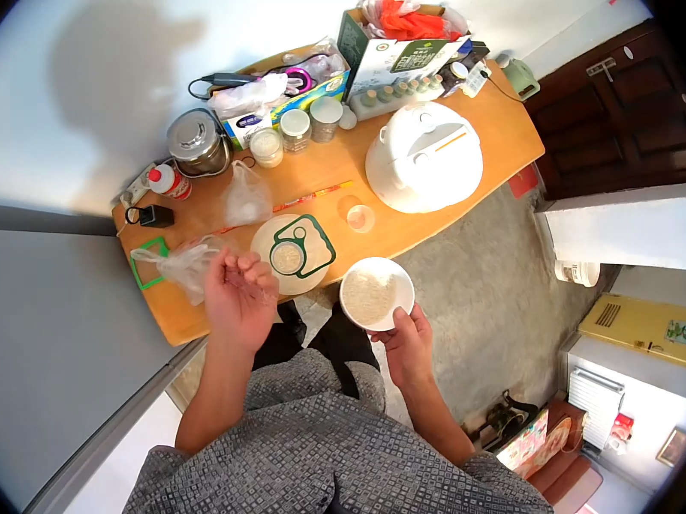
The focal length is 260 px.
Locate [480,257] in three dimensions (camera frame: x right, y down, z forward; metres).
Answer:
(0.904, 0.000, 1.568)

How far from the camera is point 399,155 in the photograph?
520mm

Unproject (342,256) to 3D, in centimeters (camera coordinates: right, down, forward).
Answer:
(-0.1, -0.2, 76.7)

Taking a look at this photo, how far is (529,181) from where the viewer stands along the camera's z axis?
1.679 meters

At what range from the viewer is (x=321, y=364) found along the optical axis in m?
0.501

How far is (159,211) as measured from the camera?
0.563m

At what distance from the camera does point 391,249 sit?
800mm

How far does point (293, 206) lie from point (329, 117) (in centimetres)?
26.5

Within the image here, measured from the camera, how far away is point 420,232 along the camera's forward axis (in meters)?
0.815

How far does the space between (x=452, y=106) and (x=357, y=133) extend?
0.416 meters

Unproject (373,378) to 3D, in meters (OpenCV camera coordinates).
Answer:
(0.069, 0.266, 0.532)

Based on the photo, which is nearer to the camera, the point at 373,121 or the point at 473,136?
the point at 473,136

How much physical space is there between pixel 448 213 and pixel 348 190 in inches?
13.91

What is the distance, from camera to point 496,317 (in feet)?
5.253

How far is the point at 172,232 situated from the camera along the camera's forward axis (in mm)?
685

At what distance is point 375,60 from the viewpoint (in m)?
0.512

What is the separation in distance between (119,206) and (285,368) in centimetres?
73.2

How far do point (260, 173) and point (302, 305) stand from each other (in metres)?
0.846

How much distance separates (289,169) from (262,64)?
0.316 m

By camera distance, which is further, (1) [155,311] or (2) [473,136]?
(1) [155,311]

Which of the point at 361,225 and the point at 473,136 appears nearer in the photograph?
the point at 473,136
